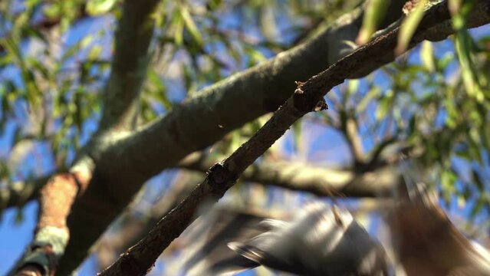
What distance is the thick tree branch seen at (195,129) from the camera at, in meters?

Roughly 1.49 m.

What's the biggest dimension of the knot on branch seen at (307,100), in meters?

Roughly 0.03 m.

Quick one: the green leaf seen at (191,26) or the knot on branch seen at (307,100), which is farther out from the camera?

The green leaf.

Say how far the thick tree branch seen at (195,129) is from the green leaf seen at (191,26). Use meters.

Roughly 0.40 m.

Width of the green leaf seen at (191,26) greater than 0.025 m? Reply YES or NO.

NO.

